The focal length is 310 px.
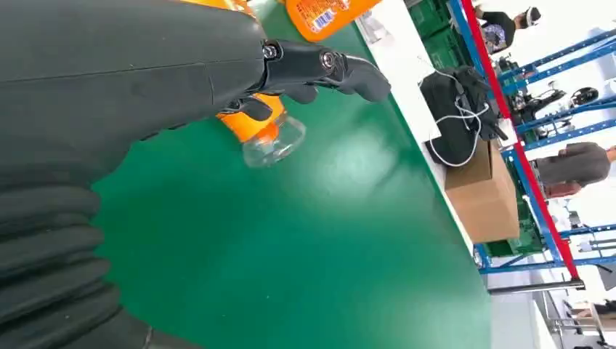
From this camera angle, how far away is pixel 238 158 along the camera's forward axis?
31.7 cm

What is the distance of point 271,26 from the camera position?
16.55 inches

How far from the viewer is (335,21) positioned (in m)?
0.45

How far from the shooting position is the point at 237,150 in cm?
31.9

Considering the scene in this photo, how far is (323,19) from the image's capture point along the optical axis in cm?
44.8

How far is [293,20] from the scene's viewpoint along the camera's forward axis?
46.3 cm

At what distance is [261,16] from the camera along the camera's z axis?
1.341ft
